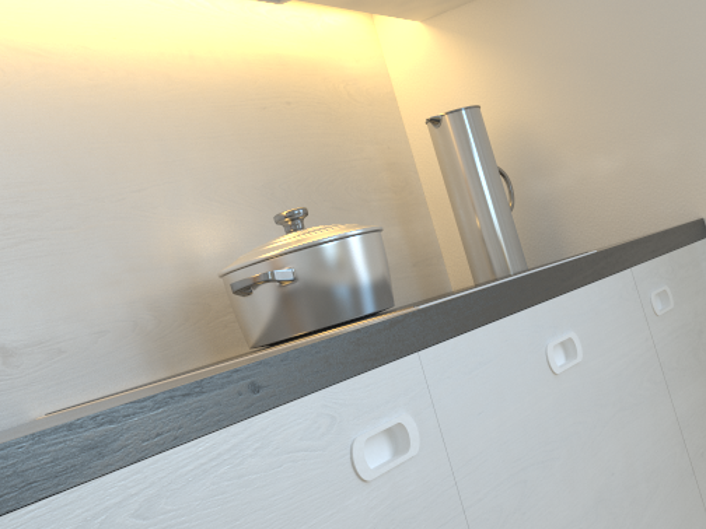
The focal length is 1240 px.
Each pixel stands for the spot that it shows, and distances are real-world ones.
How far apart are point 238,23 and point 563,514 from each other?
120 cm

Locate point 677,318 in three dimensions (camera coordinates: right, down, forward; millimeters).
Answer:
(560, 94, 2120)

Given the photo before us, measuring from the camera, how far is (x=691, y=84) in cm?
248

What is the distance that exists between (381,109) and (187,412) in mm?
1849

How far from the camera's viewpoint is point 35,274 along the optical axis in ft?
5.55

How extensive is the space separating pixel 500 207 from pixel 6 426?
3.96 feet

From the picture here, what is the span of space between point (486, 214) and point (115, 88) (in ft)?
2.81

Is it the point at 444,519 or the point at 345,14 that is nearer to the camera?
the point at 444,519

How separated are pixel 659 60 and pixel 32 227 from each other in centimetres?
138

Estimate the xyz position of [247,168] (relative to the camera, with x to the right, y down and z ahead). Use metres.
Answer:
(-0.19, -0.17, 2.19)

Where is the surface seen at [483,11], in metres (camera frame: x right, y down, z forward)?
(0.29, -0.55, 2.67)

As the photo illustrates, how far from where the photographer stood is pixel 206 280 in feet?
6.59

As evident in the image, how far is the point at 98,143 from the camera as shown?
6.13ft

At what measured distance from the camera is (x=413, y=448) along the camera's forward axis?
1205 millimetres

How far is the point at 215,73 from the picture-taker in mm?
2186

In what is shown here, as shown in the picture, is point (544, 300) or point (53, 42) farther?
point (53, 42)

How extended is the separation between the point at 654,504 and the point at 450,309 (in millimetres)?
587

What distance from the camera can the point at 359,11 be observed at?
2.75 metres

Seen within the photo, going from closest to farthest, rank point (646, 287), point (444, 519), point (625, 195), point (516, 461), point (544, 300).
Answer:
point (444, 519) < point (516, 461) < point (544, 300) < point (646, 287) < point (625, 195)

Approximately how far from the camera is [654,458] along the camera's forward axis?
5.95ft

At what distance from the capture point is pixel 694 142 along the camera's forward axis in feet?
8.16

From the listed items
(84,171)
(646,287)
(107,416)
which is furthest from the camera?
(646,287)

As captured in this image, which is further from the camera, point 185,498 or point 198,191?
point 198,191
